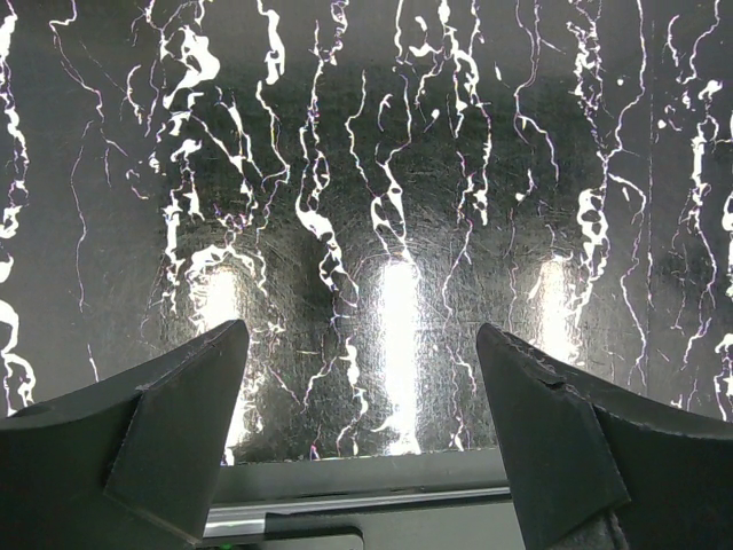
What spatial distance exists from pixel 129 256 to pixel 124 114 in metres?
0.10

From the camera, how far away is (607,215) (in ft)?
1.16

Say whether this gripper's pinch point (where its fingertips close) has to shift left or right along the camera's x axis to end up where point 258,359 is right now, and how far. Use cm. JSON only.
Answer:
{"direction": "left", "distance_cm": 7.8}

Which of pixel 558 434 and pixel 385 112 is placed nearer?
pixel 558 434

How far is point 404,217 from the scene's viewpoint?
33.3 centimetres

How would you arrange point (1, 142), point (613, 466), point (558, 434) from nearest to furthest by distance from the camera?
1. point (613, 466)
2. point (558, 434)
3. point (1, 142)

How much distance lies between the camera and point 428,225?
0.34m

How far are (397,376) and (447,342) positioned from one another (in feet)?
0.15

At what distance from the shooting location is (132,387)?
0.290 feet

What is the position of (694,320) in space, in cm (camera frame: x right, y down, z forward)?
(27.1, 3.4, 36.6)

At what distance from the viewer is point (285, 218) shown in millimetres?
322

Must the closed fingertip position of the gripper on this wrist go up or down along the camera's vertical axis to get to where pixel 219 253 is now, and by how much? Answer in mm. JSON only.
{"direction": "up", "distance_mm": 37}

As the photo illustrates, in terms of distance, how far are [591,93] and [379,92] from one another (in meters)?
0.17

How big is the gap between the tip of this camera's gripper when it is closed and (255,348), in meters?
0.19

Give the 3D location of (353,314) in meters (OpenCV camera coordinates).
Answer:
(-0.011, 0.026, 0.330)

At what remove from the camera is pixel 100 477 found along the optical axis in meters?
0.07

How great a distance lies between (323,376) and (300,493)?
0.09 meters

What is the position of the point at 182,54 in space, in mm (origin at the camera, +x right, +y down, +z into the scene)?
(-130, -158, 310)

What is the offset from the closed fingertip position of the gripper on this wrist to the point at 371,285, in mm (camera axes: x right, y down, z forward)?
(4, -14, 182)

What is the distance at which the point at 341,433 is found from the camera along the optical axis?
33.1 centimetres

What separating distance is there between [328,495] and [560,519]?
286 millimetres

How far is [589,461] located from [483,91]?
31.8 centimetres

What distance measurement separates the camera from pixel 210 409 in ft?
0.39

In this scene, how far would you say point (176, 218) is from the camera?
0.31m

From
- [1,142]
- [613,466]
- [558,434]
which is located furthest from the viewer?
[1,142]

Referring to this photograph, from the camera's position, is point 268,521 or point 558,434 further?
point 268,521

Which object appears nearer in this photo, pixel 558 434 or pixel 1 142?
pixel 558 434
